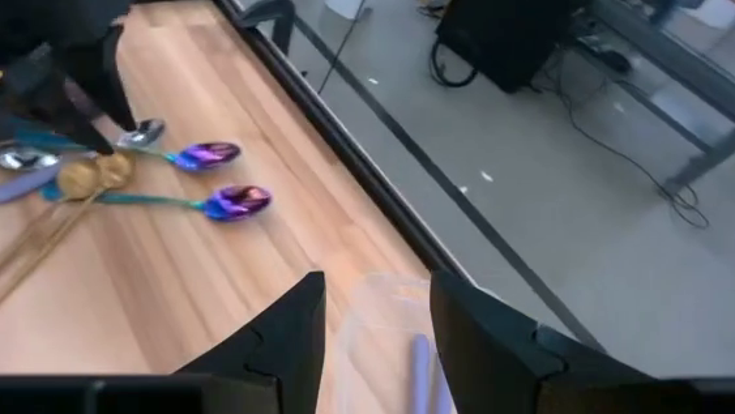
In the real scene, the point at [38, 226] and the point at [406, 137] are separated by 174cm, point to point.
The distance between the lens and the point at [402, 47] is 249cm.
Seen from the camera, the point at [644, 21] lies at a depth of 225cm.
The Euclidean distance from the point at [407, 239] to the point at [644, 21] measures 245cm.
From the look of it, the point at [406, 137] is 199cm from the camera.
The point at [265, 62] has a depth from the camera of 58cm.
Checking the point at [418, 63] against the point at [38, 226], the one with less depth is the point at [38, 226].
In this image, the depth of the point at [407, 239] is roughly 48cm.
